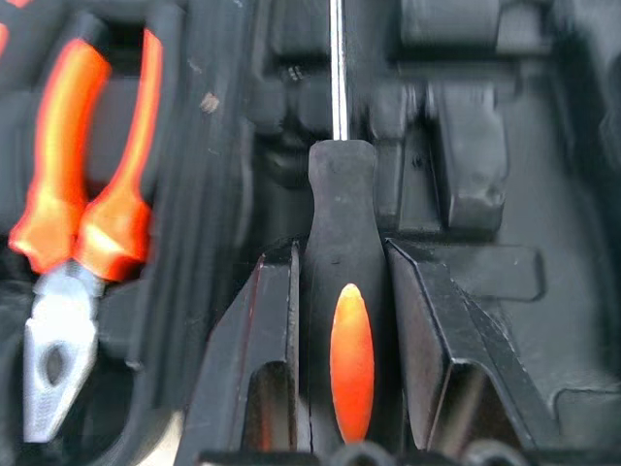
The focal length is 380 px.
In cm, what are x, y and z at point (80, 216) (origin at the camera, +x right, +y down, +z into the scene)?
(-7.5, -0.6, 12.3)

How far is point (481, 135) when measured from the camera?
12.0 centimetres

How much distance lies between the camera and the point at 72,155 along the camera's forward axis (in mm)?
130

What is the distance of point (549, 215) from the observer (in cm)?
12.9

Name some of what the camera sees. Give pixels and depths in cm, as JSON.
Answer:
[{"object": "black-and-orange screwdriver", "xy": [342, 243], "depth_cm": 8.6}]

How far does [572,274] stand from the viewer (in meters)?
0.123

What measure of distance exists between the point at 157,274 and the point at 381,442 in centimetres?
7.6

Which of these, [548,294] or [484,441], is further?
[548,294]

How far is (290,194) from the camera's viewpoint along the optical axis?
12.9 cm

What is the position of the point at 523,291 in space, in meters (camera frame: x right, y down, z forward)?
(0.069, 0.019, 0.123)

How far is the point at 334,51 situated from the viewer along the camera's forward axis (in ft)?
0.446

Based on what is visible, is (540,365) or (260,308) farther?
(540,365)

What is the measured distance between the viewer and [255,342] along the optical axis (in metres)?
0.061

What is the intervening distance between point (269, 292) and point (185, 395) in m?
0.053

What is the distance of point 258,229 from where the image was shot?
12.4cm

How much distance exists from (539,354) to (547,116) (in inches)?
3.32

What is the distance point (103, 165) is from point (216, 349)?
0.101 meters

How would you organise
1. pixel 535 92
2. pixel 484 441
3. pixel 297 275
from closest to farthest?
pixel 484 441 < pixel 297 275 < pixel 535 92
